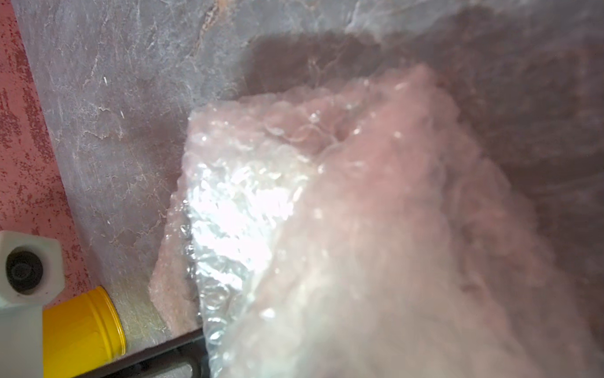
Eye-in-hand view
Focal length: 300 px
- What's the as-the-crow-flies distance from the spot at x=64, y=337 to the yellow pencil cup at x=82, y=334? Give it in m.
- 0.016 meters
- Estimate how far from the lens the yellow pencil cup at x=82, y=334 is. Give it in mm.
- 357 millimeters
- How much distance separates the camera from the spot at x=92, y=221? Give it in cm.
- 36.2 centimeters
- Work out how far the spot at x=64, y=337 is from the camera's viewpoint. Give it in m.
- 0.347 meters
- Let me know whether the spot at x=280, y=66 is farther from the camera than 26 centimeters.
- nope
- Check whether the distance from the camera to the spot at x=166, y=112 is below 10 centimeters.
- nope
